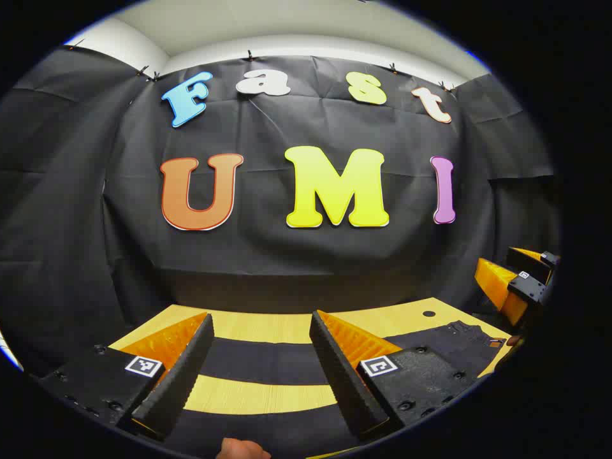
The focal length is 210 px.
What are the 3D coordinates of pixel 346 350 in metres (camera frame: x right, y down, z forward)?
(0.025, 0.073, 0.090)

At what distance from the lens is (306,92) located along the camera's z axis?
62.4cm

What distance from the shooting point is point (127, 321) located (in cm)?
46.0

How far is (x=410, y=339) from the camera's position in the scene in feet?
1.425

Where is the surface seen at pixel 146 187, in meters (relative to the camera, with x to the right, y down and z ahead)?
(-0.544, -0.173, 0.528)

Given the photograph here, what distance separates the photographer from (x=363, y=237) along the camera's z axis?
0.606 metres

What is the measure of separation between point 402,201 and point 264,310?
0.615m

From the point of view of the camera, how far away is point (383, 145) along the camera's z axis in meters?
0.628

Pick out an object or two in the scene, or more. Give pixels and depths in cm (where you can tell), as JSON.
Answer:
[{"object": "black cloth wall", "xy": [268, 255], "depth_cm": 58.1}, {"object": "waist", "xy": [456, 338]}, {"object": "wooden table", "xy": [268, 326], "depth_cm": 52.5}]

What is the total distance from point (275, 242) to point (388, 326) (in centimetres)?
46.8

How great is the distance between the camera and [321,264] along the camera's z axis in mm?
595

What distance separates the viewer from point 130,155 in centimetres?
49.3

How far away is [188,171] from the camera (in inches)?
22.20

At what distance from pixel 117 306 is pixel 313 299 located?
2.373ft

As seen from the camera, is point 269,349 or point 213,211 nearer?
point 269,349

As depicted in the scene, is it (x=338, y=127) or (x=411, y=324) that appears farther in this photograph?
(x=338, y=127)

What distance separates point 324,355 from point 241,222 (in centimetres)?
52.9

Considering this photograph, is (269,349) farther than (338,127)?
No
